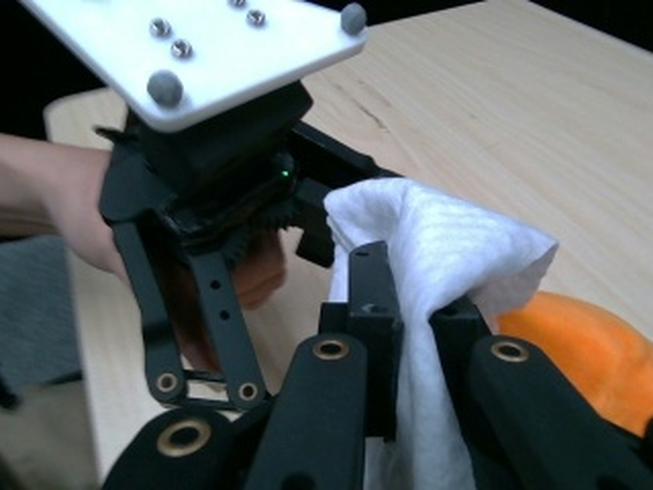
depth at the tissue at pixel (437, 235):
89 mm.
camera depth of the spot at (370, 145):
371 mm.
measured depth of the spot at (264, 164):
158 mm.
